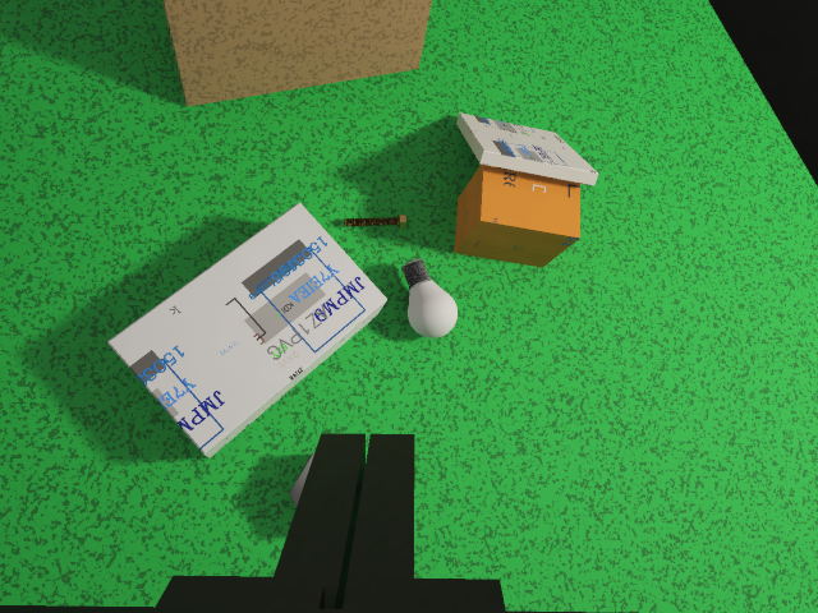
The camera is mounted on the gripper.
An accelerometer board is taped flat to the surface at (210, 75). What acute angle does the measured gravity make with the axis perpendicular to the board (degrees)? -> approximately 78 deg
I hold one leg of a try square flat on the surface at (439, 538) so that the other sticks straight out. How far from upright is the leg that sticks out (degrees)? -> approximately 0 deg
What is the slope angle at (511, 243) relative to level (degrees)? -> approximately 90 deg
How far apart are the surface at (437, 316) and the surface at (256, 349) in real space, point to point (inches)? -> approximately 4 in
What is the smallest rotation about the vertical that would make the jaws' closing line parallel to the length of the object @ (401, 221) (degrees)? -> approximately 7 deg
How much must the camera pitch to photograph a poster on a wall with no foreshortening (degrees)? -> approximately 70 deg
